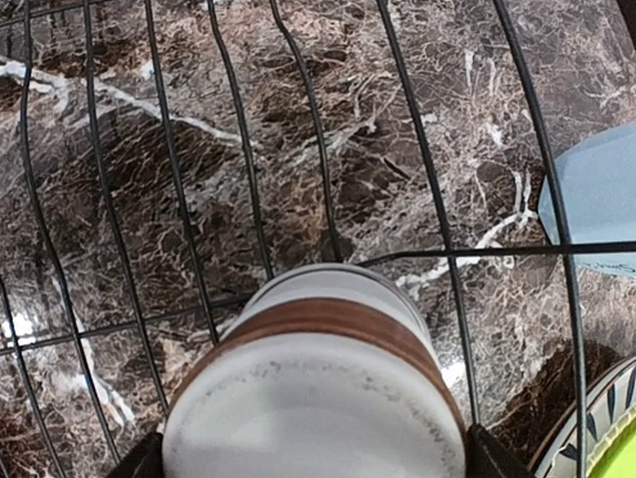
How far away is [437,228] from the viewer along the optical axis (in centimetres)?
21.5

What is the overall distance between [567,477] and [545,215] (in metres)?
0.151

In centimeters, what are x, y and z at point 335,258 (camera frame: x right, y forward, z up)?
(0.8, 19.9, -0.9)

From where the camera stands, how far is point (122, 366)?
170mm

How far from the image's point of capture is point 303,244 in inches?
7.66

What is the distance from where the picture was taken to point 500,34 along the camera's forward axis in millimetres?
235

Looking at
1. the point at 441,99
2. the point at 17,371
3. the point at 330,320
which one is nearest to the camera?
the point at 330,320

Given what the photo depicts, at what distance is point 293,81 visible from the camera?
19.5 cm

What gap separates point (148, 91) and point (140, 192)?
4.5cm

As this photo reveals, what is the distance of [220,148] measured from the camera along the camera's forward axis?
0.185m

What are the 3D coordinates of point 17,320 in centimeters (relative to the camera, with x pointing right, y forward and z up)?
(-12.8, 15.7, -3.6)

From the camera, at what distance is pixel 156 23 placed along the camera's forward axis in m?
0.177

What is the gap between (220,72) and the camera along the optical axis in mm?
185

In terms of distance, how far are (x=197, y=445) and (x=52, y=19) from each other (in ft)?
0.632

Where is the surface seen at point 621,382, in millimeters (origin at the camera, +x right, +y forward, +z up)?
(181, 212, -87)

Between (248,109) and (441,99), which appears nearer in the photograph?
(248,109)

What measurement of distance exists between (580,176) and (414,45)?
0.360 feet

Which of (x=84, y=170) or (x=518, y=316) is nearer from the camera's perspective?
(x=84, y=170)

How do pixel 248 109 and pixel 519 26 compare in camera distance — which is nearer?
pixel 248 109

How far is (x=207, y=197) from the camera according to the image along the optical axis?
0.183m

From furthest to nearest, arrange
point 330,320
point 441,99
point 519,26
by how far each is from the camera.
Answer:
point 519,26 → point 441,99 → point 330,320

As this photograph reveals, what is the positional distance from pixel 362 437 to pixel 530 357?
0.194 meters

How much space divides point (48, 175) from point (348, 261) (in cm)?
13.9
